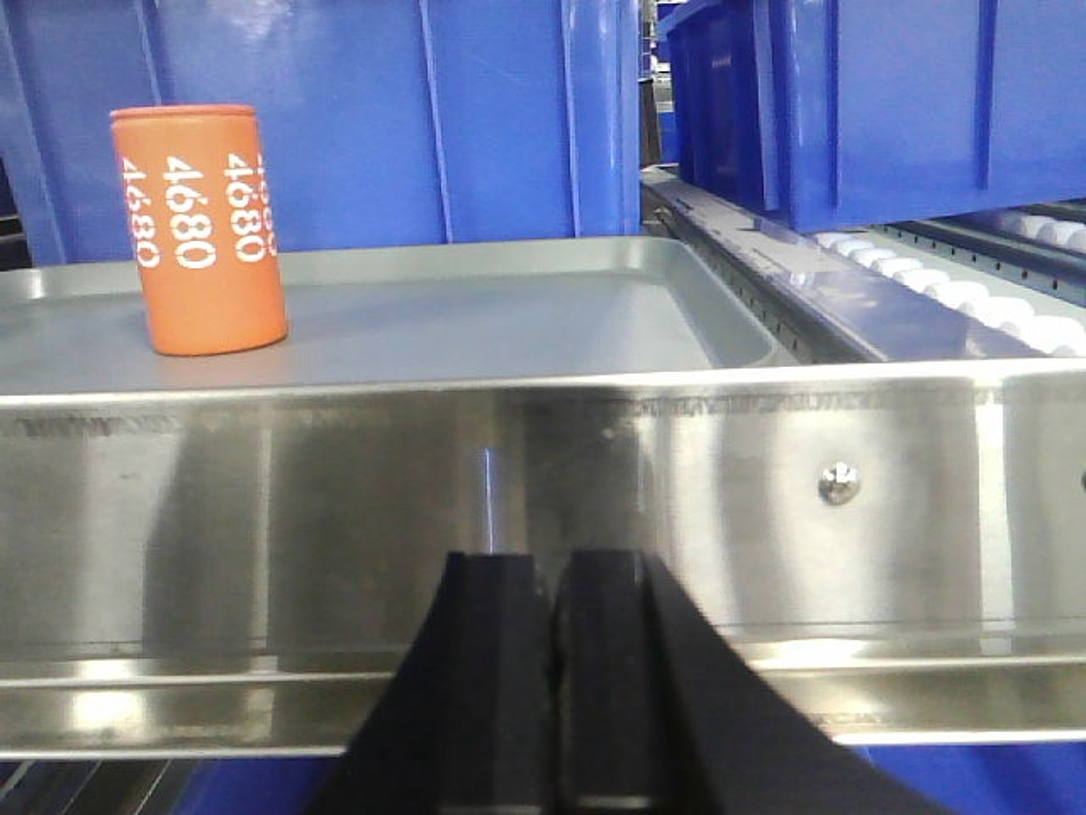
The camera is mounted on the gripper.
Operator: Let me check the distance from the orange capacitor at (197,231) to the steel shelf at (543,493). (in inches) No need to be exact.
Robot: Looks like 6in.
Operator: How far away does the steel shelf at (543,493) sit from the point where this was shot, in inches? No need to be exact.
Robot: I'd estimate 8in.
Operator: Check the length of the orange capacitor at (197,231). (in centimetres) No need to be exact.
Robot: That's around 8cm.
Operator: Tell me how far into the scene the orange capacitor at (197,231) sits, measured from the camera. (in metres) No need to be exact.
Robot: About 0.28m from the camera.
